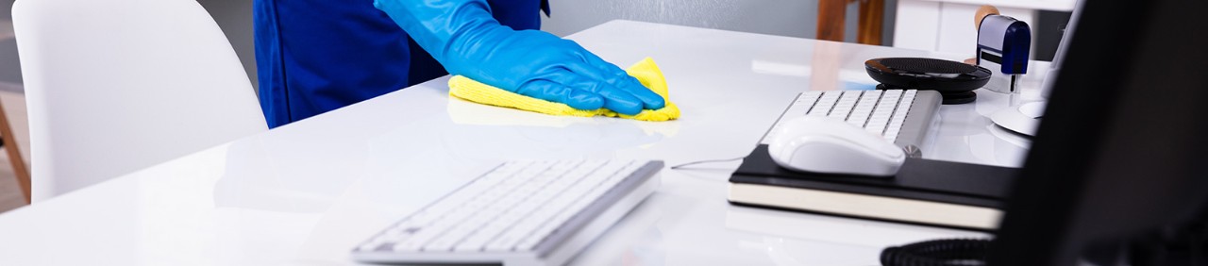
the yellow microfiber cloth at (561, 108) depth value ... 160 centimeters
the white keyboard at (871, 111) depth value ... 156 centimeters
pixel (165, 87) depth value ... 166 centimeters
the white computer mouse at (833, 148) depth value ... 125 centimeters
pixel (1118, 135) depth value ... 82 centimeters
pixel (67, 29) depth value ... 157 centimeters
